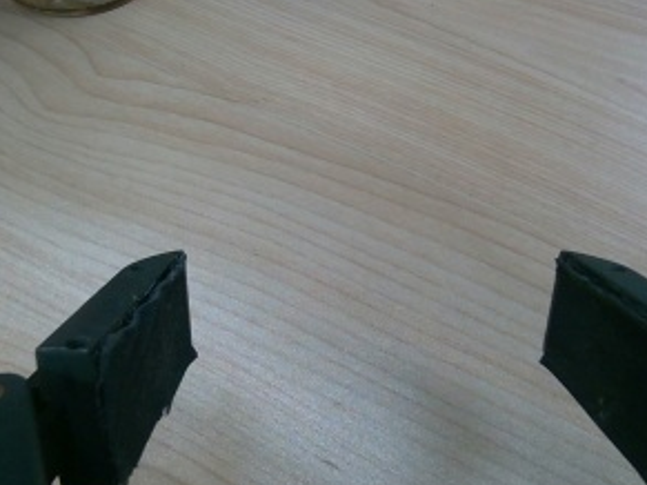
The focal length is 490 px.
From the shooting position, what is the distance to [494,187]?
17.0cm

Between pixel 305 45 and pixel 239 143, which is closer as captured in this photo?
pixel 239 143

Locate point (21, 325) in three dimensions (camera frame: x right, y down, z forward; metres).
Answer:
(-0.086, 0.024, 0.137)

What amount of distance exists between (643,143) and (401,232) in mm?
107

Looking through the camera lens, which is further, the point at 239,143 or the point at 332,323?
the point at 239,143

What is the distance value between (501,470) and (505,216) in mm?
81

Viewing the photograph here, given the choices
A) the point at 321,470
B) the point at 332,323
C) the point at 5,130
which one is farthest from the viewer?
the point at 5,130

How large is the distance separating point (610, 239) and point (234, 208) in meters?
0.13

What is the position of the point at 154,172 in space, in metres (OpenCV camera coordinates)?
(-0.059, -0.024, 0.168)

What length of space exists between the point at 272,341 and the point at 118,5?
17.6 centimetres

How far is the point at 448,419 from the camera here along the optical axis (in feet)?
0.42

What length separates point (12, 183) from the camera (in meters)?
0.16

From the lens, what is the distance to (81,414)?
6.3 centimetres

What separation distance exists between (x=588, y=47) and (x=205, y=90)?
0.17 m

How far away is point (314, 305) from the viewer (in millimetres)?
144

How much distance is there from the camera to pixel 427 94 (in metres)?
0.20

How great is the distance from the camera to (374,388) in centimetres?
13.2

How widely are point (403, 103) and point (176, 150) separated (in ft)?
0.29

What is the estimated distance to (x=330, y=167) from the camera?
0.17 m

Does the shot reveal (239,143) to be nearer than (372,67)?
Yes

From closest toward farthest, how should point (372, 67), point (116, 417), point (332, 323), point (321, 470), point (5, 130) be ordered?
1. point (116, 417)
2. point (321, 470)
3. point (332, 323)
4. point (5, 130)
5. point (372, 67)

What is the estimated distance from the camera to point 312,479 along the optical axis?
119 mm

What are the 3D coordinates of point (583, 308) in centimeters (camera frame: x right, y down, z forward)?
(4.4, 1.1, 8.2)
